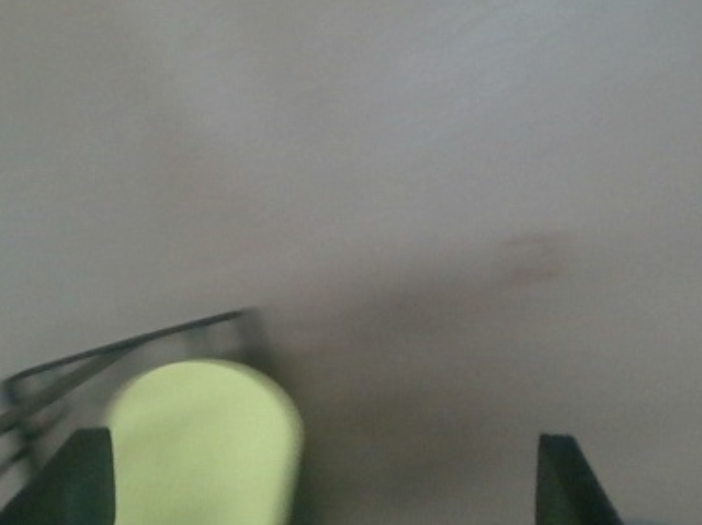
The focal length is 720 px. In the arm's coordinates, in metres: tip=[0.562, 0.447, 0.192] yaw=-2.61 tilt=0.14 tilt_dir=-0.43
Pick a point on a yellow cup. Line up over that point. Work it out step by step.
Yellow cup: at (187, 501)
Going straight down, the gripper lands at: (385, 306)
Gap right in the image ≈ -0.048 m
Gap up in the image ≈ -0.031 m
Image right, in the arm's axes = (cos(yaw), sin(yaw)) = (cos(-2.61), sin(-2.61)) = (-0.862, -0.507)
Image up, in the arm's axes = (-sin(yaw), cos(yaw)) = (0.507, -0.862)
Move = gap right × image right + gap up × image up = -0.048 × (-0.862, -0.507) + (-0.031) × (0.507, -0.862) = (0.026, 0.051) m
Target = tip + move = (0.562, 0.447) + (0.026, 0.051) = (0.588, 0.498) m
Length of the move = √(0.026² + 0.051²) = 0.057 m
Already lined up (within 0.02 m)? 0.057 ≥ 0.02, so no
